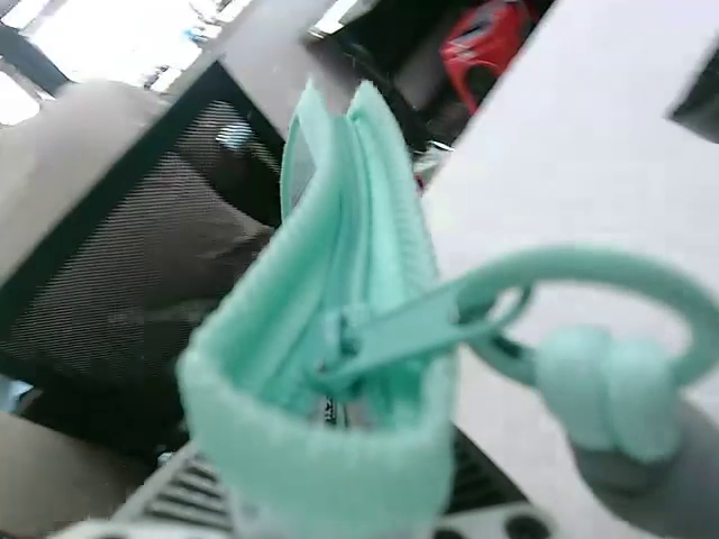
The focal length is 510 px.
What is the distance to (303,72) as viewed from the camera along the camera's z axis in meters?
2.189
